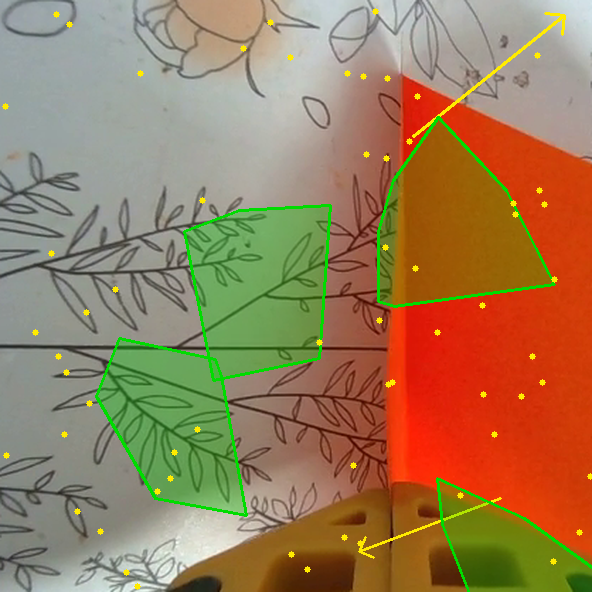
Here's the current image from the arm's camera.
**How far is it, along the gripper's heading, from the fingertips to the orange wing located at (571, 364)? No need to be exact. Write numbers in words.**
Eighteen millimetres

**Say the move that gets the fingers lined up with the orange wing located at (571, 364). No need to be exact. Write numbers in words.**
Right thirty-three millimetres, then up eighteen millimetres

